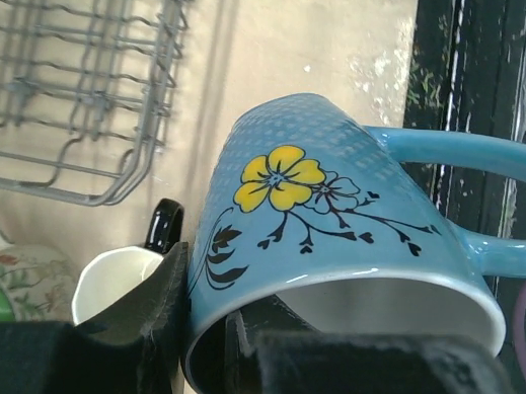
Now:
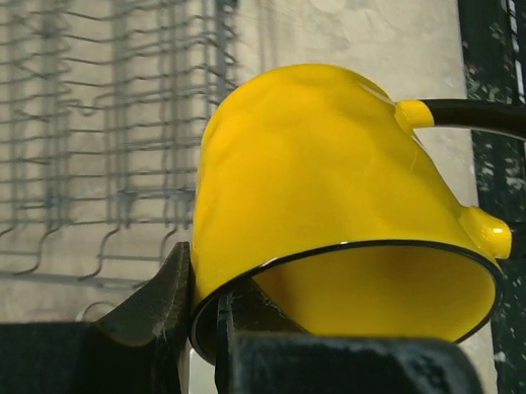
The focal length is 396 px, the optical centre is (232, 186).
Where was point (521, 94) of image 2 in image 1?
[452, 82]
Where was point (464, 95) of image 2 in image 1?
[407, 72]
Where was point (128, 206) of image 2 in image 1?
[24, 100]
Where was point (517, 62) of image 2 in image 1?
[456, 52]
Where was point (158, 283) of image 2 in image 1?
on the gripper
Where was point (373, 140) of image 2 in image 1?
moved
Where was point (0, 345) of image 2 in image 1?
on the gripper
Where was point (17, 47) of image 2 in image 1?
out of view
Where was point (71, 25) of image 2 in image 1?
out of view
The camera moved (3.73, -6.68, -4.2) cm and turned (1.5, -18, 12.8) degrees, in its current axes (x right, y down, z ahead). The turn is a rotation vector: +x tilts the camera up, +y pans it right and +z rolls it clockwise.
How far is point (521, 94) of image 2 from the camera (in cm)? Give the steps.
Match in image 1: (452, 82)
Lens distortion: small
Corrected for the turn = (452, 82) rotated by (-1.5, 18, -12.8) degrees = (613, -7)
Disparity in y = -7 - 94 = -101 px
Pixels from centre = -7 - 186 = -193 px
Depth = (focal length * move down - pixels from centre * move ahead) / disparity = (396 * (-6.68) - (-193) * (-4.2)) / (-101) = (-2645.28 - 810.6) / (-101) = -3455.88 / (-101) = 34.2 cm
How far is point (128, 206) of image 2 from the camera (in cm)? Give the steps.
Match in image 1: (24, 100)
Lens distortion: small
Corrected for the turn = (24, 100) rotated by (-1.5, 18, -12.8) degrees = (153, 149)
Disparity in y = 149 - 206 = -57 px
Pixels from centre = 149 - 186 = -37 px
Depth = (focal length * move down - pixels from centre * move ahead) / disparity = (396 * (-6.68) - (-37) * (-4.2)) / (-57) = (-2645.28 - 155.4) / (-57) = -2800.68 / (-57) = 49.1 cm
